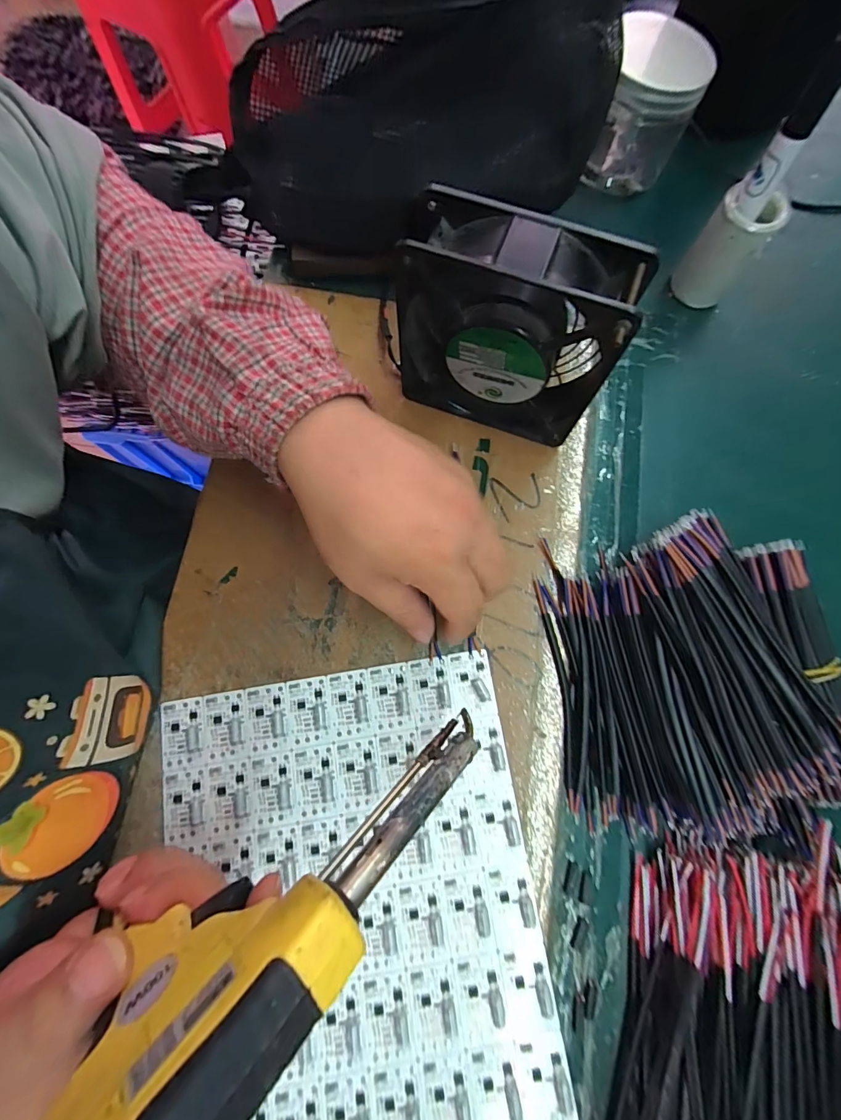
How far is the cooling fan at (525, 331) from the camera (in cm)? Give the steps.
Edges: (395, 256), (638, 330)
True span ≈ 15.0 cm
Span in pixels = √((638 - 395)² + (330 - 256)²) = 254 px
Focal length ≈ 420 px
Depth = focal length · true span / span in pixels = 420 · 15.0 / 254 = 24.8 cm
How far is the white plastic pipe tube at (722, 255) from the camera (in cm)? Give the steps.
Edges: (779, 190), (681, 304)
True span ≈ 10.7 cm
Span in pixels = √((779 - 681)² + (304 - 190)²) = 150 px
Depth = focal length · true span / span in pixels = 420 · 10.7 / 150 = 30.0 cm
